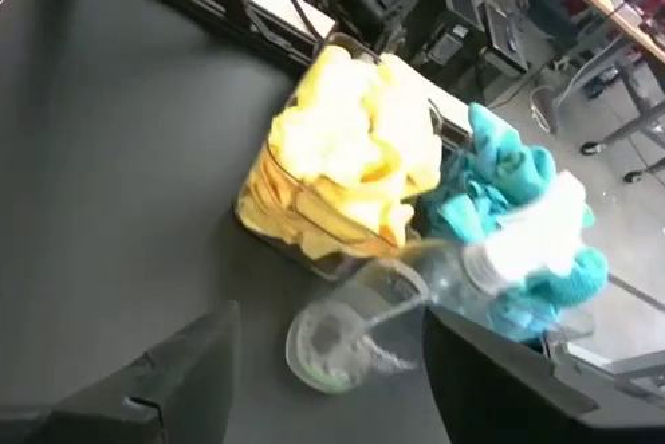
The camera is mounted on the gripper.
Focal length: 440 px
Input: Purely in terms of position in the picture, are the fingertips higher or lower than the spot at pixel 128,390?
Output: Higher.
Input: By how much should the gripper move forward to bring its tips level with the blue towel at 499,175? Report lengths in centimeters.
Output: 38.7 cm.
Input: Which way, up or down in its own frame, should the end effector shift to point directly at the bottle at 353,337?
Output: Down.
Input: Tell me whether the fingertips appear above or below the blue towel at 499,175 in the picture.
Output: Below.
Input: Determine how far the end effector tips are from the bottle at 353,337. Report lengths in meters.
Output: 0.232 m.
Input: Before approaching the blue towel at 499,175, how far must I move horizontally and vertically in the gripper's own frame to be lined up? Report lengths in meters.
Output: 0.217 m to the right and 0.043 m down.
